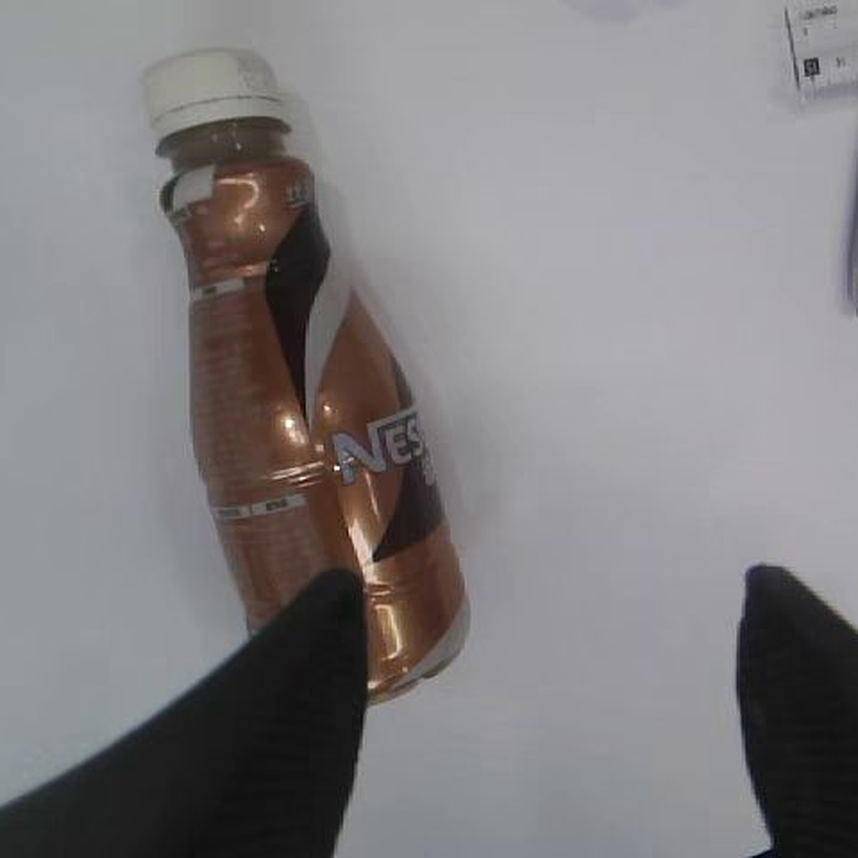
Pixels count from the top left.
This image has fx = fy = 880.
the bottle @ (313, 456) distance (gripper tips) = 11 centimeters.
